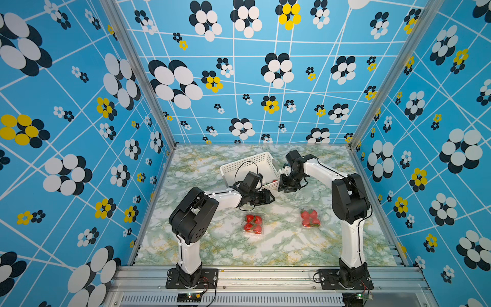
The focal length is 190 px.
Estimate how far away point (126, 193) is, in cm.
81.9
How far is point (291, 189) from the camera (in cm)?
90.1
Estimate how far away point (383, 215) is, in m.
0.98
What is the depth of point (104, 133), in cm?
70.1
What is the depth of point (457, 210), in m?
0.64
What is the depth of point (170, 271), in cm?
76.6
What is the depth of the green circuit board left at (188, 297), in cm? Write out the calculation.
True size ≈ 9.7 cm
Edge pixels: (176, 297), (201, 297)
Size in the image = 201 - 176 = 25 px
Distance from the camera = focal length * true size / size in the image = 190 * 9.7 / 25 = 73.7 cm
